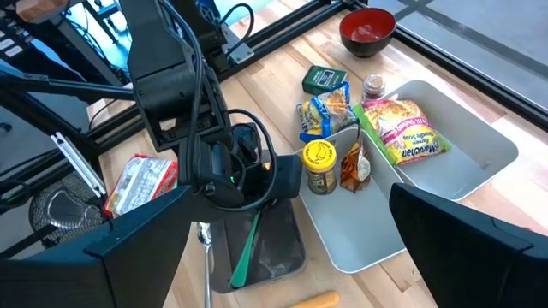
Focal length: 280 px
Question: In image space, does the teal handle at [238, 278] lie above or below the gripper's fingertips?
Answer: below

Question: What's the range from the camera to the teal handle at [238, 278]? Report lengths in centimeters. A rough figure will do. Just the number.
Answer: 44

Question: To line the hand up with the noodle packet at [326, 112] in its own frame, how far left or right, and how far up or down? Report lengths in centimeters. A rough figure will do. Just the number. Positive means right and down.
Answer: 8, 5

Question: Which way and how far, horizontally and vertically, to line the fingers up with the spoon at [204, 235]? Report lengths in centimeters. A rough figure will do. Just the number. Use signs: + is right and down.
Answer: -13, 25

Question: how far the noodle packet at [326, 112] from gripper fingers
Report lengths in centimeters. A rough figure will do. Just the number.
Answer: 40

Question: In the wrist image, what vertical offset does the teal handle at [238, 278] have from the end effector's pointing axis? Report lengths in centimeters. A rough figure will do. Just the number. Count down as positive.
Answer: 29

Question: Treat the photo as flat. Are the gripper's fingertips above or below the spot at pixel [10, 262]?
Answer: above

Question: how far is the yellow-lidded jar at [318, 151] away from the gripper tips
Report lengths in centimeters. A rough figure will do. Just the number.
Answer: 30

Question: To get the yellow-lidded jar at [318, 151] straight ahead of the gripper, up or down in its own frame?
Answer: down

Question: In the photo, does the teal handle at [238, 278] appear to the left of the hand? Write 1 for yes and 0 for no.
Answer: 1

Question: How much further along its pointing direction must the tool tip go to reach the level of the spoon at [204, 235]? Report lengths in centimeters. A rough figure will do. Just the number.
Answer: 30

